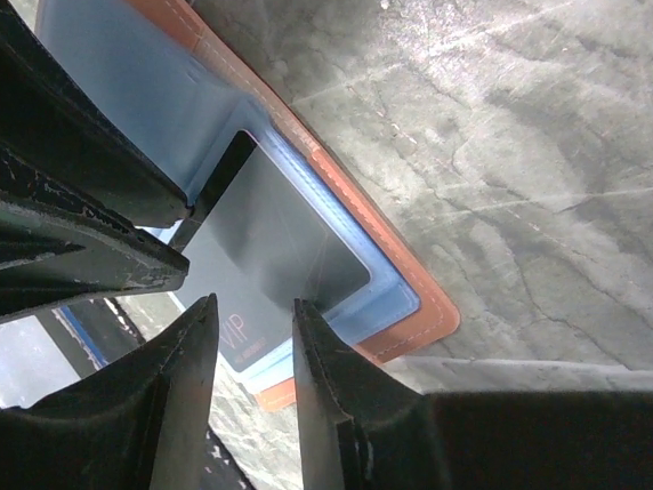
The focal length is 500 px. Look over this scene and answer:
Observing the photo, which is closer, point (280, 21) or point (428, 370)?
point (280, 21)

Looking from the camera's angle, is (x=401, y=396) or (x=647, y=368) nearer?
(x=401, y=396)

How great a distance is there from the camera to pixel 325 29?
0.11 m

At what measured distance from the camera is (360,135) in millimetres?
122

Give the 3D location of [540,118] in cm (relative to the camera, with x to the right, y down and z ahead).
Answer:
(4.0, -2.4, 9.9)

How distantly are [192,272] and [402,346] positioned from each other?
0.08 meters

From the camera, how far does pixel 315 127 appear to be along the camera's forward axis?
0.13 meters

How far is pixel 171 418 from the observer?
3.19 inches

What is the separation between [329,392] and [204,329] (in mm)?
50

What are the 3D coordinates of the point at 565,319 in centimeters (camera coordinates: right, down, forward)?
(5.2, 1.6, 11.4)

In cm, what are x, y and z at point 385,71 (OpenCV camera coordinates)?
(1.3, -3.8, 11.1)

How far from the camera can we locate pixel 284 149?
13.3 centimetres

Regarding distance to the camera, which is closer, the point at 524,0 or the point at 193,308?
the point at 524,0

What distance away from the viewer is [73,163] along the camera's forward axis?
0.439 ft

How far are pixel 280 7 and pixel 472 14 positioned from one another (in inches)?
1.82

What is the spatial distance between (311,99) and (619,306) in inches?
3.24

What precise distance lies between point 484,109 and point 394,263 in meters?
0.04

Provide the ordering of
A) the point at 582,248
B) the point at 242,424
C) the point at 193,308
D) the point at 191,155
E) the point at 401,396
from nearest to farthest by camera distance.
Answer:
the point at 401,396 < the point at 582,248 < the point at 193,308 < the point at 191,155 < the point at 242,424

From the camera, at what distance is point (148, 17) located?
0.458 feet

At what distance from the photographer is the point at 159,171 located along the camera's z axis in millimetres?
148

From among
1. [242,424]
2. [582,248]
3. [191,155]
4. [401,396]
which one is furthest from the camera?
[242,424]

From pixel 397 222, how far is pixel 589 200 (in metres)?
0.04

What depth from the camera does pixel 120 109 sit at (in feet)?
0.51
